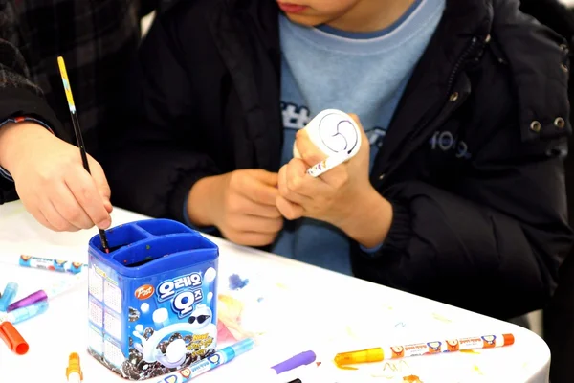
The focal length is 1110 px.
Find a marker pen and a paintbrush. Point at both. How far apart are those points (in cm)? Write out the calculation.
Marker pen: pixel (425, 348), depth ~ 90.6 cm
Paintbrush: pixel (78, 133), depth ~ 87.1 cm
Gap across the image ~ 32.5 cm
Depth gap = 90.6 - 87.1 = 3.5 cm
Distance = sqrt(gap across the image**2 + depth gap**2) = sqrt(32.5**2 + 3.5**2) = 32.7 cm
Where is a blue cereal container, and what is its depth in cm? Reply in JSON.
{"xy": [151, 298], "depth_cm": 84.0}
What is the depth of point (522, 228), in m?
1.21
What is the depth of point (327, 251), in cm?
133.3
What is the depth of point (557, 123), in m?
1.16
